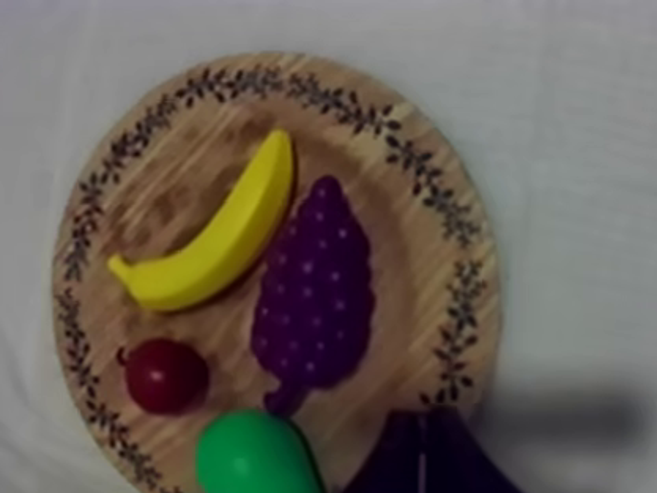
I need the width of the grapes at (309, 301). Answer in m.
0.067 metres
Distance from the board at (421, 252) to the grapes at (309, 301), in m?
0.076 metres
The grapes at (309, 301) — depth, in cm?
32.9 centimetres
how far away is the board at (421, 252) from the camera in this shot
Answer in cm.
36.2 centimetres
